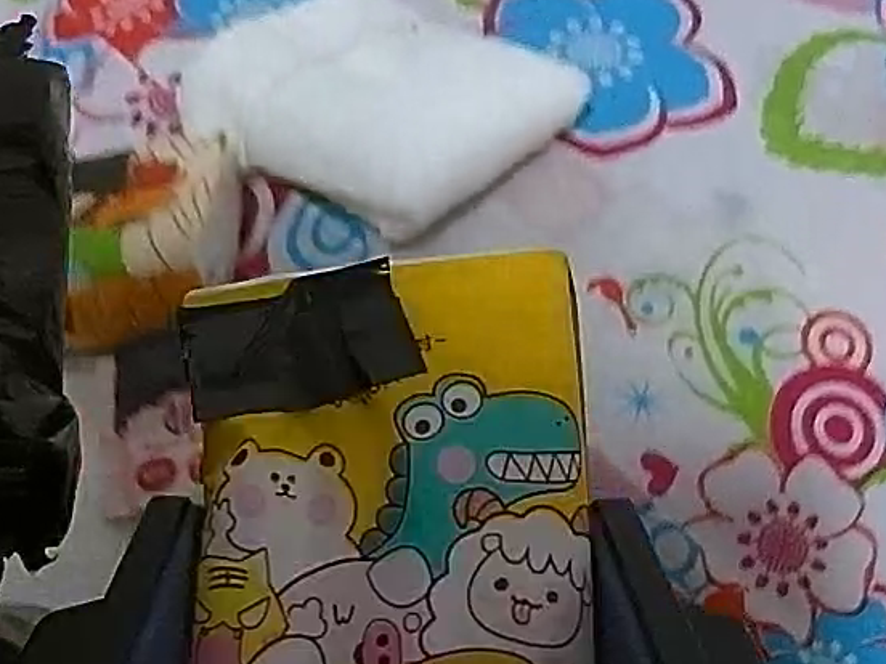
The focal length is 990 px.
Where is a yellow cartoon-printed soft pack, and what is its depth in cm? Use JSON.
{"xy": [392, 597], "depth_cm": 10.3}
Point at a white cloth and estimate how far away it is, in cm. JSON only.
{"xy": [392, 113], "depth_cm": 23.9}
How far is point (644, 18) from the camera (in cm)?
29.1
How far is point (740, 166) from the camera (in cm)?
24.8
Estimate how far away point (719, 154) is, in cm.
25.0
